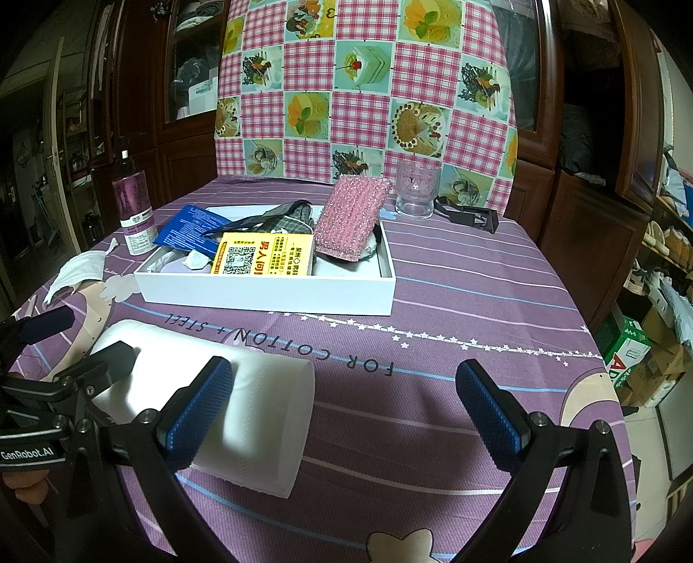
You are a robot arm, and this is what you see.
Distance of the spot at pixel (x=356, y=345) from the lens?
210 mm
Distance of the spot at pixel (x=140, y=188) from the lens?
279 mm
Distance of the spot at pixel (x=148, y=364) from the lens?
109 mm
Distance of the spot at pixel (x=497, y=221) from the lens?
439 mm
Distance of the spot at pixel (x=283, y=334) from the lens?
216 mm
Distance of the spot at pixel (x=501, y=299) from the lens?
264 mm
